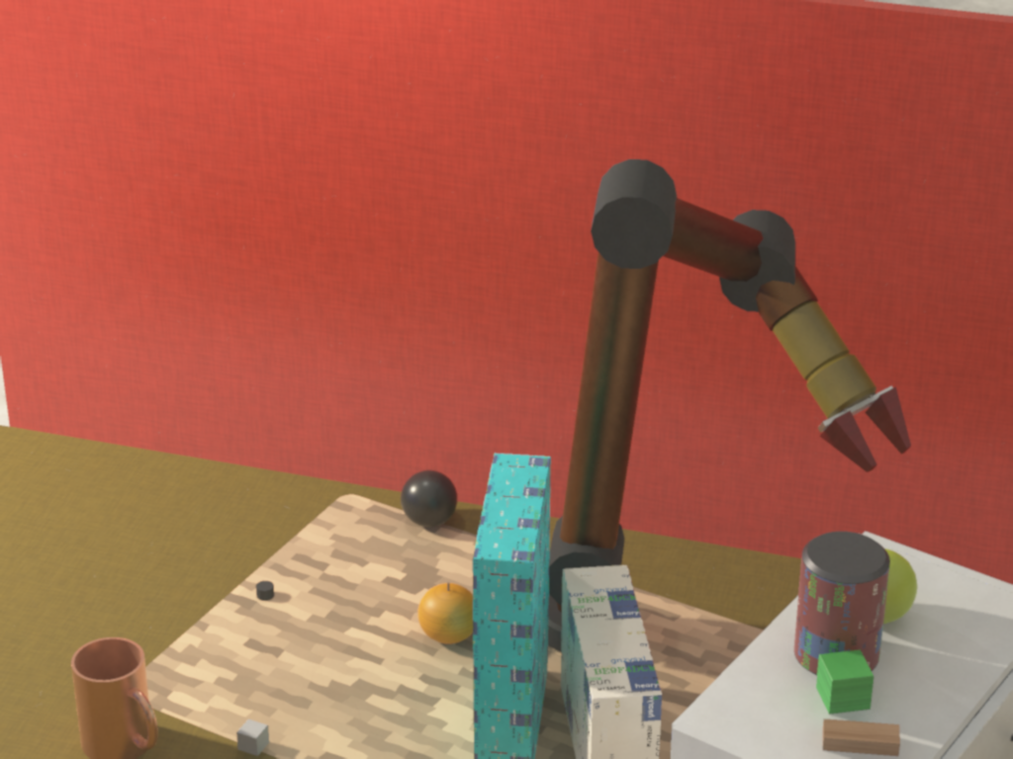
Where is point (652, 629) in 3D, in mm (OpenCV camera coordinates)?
(160, 274, 2479)

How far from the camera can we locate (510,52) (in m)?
2.599

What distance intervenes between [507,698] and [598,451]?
0.281m

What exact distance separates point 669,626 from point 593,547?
164 millimetres

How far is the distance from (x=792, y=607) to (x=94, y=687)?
2.310 feet

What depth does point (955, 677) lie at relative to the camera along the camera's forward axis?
1940 mm

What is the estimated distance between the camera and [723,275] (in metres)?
2.327

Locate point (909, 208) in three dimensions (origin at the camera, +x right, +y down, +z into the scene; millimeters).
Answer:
(456, -194, 2554)

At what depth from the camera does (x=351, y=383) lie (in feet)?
9.505

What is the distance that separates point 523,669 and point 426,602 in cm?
27.2

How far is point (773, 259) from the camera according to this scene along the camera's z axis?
233.4 centimetres

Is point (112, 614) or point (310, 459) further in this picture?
point (310, 459)

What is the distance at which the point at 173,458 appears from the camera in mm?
2773

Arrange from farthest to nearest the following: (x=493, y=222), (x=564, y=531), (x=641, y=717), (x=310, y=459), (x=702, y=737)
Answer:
1. (x=310, y=459)
2. (x=493, y=222)
3. (x=564, y=531)
4. (x=641, y=717)
5. (x=702, y=737)

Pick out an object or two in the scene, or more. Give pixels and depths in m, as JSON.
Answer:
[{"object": "box", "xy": [607, 667], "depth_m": 2.177}]

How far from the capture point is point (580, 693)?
2.228 metres

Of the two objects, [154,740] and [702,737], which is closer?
[702,737]

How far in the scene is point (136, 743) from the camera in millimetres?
2274
